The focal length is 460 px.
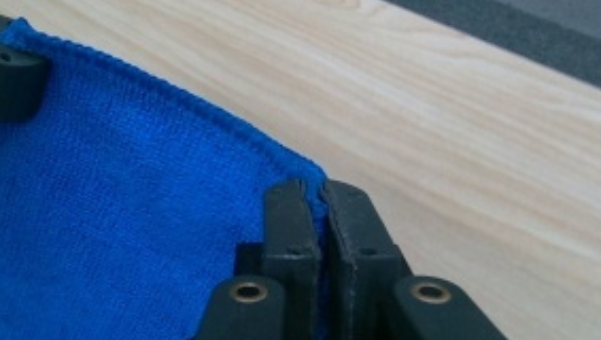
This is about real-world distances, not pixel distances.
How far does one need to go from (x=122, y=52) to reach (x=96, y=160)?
19.3 cm

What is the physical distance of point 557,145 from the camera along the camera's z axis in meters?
0.26

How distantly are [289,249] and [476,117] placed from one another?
0.22m

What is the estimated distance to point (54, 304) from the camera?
13.7cm

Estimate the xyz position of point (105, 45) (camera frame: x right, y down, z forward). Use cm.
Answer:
(-13.2, -8.4, 30.6)

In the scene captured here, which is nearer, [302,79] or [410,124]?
[410,124]

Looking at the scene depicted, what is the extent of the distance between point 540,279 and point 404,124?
0.10m

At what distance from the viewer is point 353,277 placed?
7.4 centimetres

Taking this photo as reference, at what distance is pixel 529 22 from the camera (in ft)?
4.02

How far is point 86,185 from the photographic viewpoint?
0.13 meters

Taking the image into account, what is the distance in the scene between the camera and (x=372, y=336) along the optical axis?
0.07 meters

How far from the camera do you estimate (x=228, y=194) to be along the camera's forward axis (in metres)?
0.11

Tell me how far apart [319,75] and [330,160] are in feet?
0.21

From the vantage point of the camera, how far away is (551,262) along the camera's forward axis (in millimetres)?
217

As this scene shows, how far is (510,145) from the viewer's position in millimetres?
256

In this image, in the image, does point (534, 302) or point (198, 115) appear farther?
point (534, 302)

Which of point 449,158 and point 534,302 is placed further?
point 449,158

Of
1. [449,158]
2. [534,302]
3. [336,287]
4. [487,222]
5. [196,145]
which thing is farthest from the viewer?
[449,158]

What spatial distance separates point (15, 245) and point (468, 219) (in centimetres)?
19.4

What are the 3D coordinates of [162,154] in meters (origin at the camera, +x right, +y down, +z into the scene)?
(-0.036, -0.004, 0.118)

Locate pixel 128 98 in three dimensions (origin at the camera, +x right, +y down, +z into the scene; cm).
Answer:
(-4.5, -1.9, 11.9)

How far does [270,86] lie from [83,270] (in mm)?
178

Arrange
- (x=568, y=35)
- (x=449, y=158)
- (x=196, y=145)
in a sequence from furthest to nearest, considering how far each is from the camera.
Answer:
(x=568, y=35) → (x=449, y=158) → (x=196, y=145)
